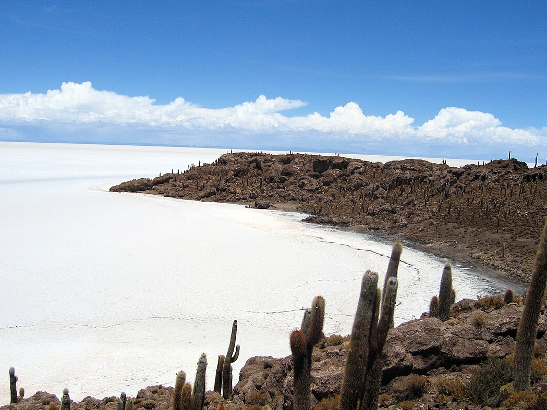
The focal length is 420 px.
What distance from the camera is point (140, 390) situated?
39.4ft

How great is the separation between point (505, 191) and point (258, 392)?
37.3m

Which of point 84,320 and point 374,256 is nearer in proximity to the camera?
point 84,320

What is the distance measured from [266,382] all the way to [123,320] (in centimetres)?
911

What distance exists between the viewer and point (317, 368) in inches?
397

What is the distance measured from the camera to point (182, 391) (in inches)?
307

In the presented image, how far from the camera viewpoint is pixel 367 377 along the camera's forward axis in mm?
7302

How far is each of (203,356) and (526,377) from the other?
620 cm

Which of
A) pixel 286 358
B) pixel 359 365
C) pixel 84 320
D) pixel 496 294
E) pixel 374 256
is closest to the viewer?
pixel 359 365

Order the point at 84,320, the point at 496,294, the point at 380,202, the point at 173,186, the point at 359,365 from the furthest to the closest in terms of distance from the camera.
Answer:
the point at 173,186, the point at 380,202, the point at 496,294, the point at 84,320, the point at 359,365

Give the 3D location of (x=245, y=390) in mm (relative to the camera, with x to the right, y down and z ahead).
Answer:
(-743, 5010, 11376)

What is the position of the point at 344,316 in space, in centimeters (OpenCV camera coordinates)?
(311, 485, 1827)

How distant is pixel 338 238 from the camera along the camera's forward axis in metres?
34.0

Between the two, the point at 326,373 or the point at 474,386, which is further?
the point at 326,373

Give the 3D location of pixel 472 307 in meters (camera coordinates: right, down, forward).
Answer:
(6.51, 3.36, 13.63)

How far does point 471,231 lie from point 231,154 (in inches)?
1674

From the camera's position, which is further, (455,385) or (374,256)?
(374,256)

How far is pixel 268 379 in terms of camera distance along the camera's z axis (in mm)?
11217

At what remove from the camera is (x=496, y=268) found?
2666cm

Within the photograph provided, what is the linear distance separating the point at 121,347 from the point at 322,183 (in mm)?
41706

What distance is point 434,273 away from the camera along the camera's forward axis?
24948 mm

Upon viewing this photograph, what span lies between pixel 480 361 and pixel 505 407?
2.27m

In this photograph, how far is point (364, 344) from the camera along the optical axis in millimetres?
6933
